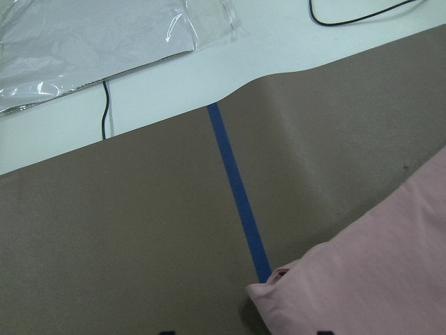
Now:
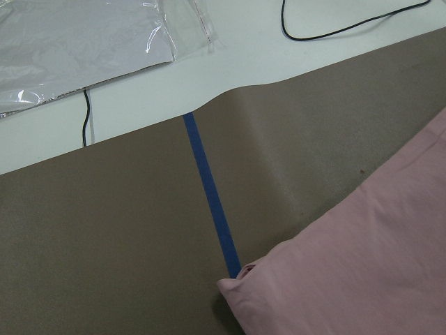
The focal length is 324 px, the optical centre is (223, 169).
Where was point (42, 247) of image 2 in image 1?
[61, 244]
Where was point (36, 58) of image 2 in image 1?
[55, 49]
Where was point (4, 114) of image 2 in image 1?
[24, 106]
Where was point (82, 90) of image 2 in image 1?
[101, 81]
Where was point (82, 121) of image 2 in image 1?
[101, 113]
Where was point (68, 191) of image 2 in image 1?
[87, 186]
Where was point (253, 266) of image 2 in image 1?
[286, 270]
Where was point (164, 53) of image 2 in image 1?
[185, 41]
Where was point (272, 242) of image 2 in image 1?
[305, 244]
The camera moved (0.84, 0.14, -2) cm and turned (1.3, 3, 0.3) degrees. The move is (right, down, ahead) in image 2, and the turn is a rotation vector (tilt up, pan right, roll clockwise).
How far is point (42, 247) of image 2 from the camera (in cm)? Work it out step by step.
In image 1: (61, 244)
Lens distortion: small
With the camera's turn undone = (61, 244) rotated by (-1.3, -3, -0.3) degrees = (39, 255)
Disparity in y = 255 - 247 = 8 px, too small to triangulate
Depth by eye: about 27.4 cm
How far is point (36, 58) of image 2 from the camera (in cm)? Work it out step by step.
In image 1: (55, 49)
Lens distortion: small
With the camera's turn undone = (55, 49) rotated by (-1.3, -3, -0.3) degrees = (34, 55)
Disparity in y = 55 - 58 = -3 px, too small to triangulate
Depth by eye: about 54.8 cm
